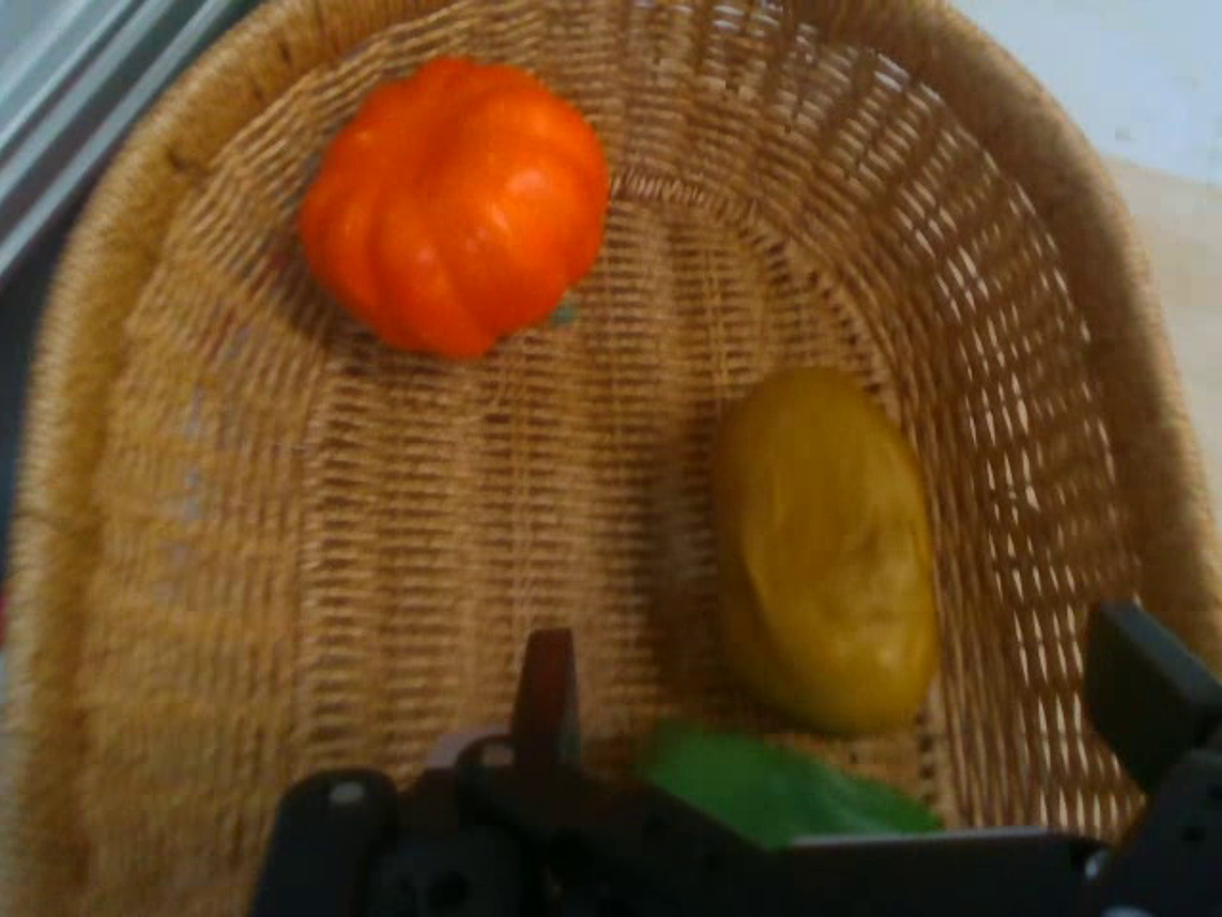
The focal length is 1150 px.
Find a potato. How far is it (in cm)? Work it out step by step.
Pixel: (825, 553)
Opposite edges: (812, 368), (838, 732)
Apparent size = sqrt((838 - 812)**2 + (732 - 368)**2) = 365 px
Actual size ~ 9.0 cm
Depth = focal length * actual size / apparent size = 1150 * 9.0 / 365 = 28.4 cm
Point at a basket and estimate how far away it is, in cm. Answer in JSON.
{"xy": [210, 629], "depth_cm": 29.4}
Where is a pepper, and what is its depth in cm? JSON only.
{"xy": [772, 788], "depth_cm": 24.5}
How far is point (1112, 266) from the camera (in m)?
0.283
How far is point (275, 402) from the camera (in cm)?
32.3
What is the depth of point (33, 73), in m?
0.310
